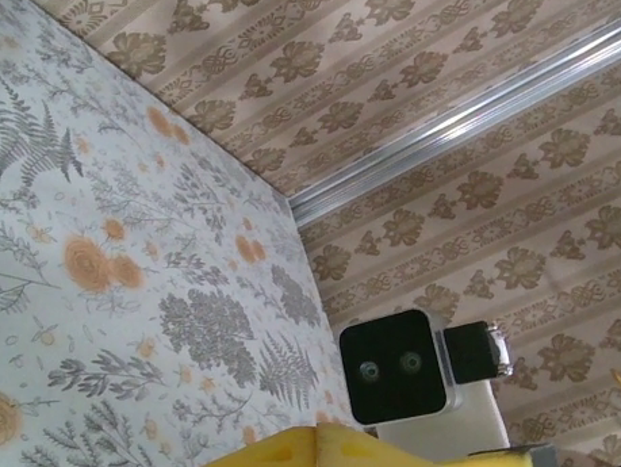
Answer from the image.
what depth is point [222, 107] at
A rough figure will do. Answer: Somewhere near 70 cm.
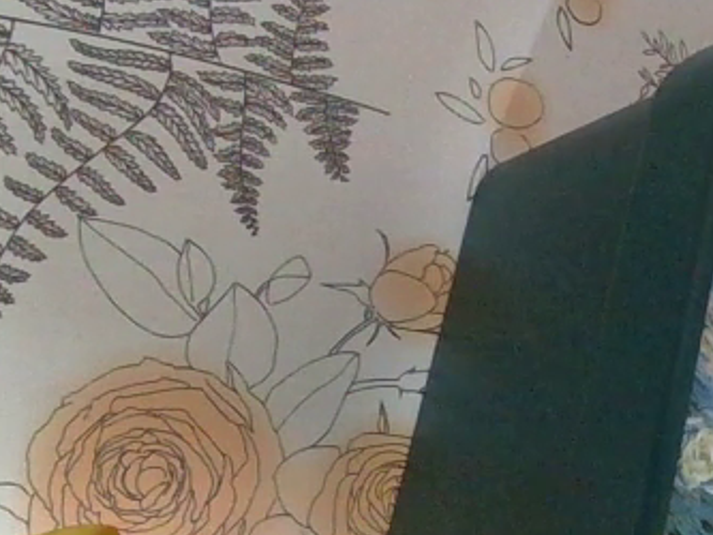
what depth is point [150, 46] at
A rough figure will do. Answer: Somewhere near 15 cm.
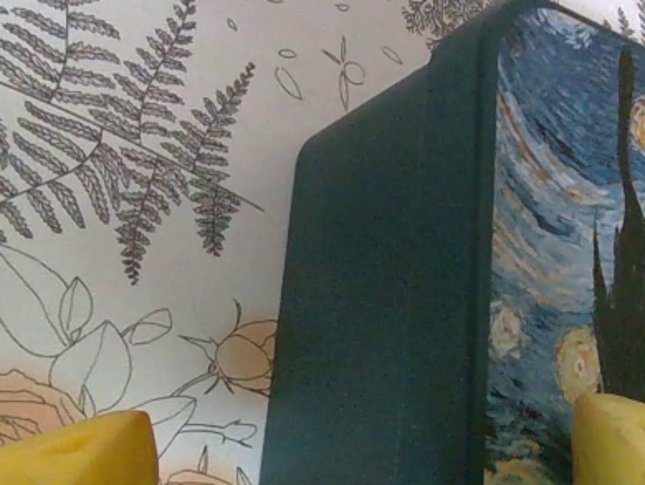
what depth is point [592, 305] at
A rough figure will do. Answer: Somewhere near 10 cm.
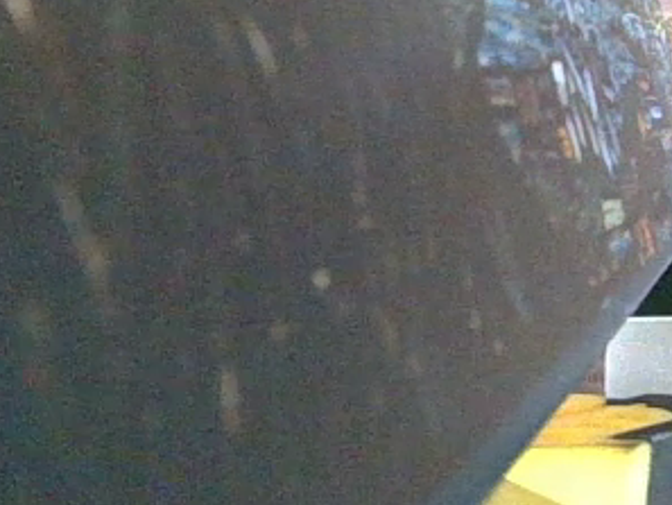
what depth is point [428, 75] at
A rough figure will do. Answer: Somewhere near 7 cm.
